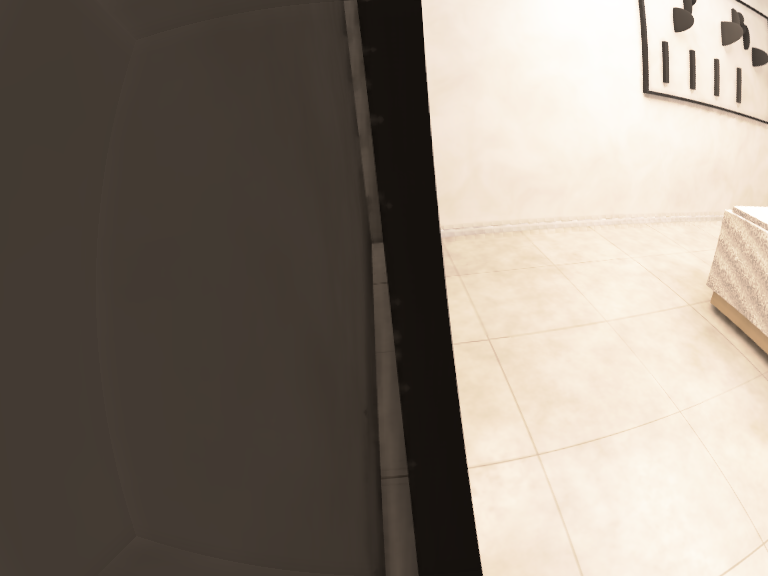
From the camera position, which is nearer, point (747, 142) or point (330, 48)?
point (330, 48)

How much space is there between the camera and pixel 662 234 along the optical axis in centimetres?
229.2

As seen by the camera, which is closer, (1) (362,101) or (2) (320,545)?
(2) (320,545)

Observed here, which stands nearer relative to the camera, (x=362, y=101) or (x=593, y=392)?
(x=593, y=392)

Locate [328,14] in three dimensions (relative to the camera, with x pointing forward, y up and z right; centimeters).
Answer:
(77.2, 72.0, -14.6)

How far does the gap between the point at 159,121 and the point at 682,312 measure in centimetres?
210.2

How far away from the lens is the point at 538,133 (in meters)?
2.195

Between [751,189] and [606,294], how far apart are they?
9.673 ft

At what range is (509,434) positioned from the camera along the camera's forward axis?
105.8 centimetres

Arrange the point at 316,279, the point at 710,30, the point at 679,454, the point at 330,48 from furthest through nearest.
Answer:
the point at 710,30
the point at 679,454
the point at 330,48
the point at 316,279

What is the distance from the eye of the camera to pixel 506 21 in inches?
71.75

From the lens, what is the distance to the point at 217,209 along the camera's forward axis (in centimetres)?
16.1

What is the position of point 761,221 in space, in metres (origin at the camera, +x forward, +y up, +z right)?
(1.002, 0.300, 1.701)

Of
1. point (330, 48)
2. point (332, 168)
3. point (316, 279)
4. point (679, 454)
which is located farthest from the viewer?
point (679, 454)

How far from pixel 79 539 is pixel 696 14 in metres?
3.808

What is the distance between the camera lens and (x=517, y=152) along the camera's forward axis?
2261 millimetres

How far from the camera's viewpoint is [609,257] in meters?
2.036

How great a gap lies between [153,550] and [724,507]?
4.368 ft

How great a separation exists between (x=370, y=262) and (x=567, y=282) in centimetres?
108.8

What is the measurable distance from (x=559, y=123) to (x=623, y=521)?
2.357 m

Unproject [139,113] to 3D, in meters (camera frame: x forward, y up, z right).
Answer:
(0.095, 0.059, -0.083)

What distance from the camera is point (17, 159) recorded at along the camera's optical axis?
47mm

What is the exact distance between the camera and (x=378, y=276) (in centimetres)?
209.8
